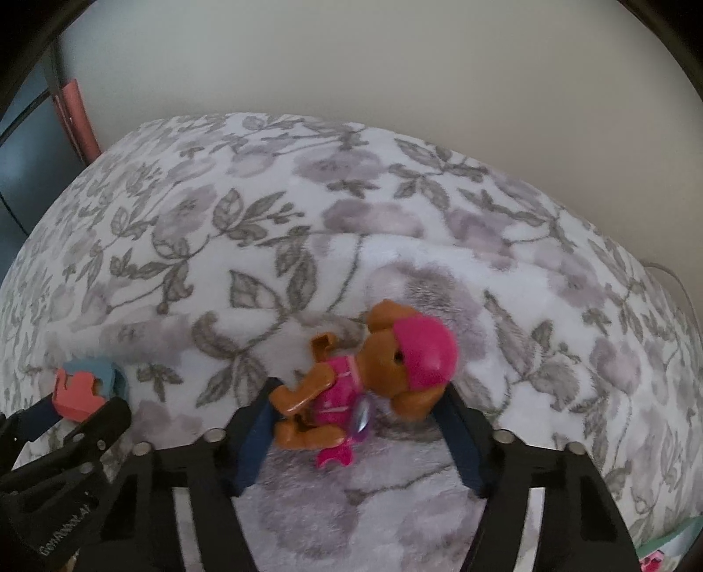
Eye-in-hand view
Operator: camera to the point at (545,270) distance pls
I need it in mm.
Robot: Roughly 159 mm.
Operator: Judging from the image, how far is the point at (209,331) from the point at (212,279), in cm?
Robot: Around 4.4 cm.
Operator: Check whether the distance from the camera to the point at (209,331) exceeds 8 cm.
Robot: yes
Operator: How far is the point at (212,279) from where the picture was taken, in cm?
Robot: 15.2 cm.
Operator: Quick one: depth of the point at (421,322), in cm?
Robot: Somewhere near 10.1 cm.
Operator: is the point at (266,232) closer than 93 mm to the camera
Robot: no
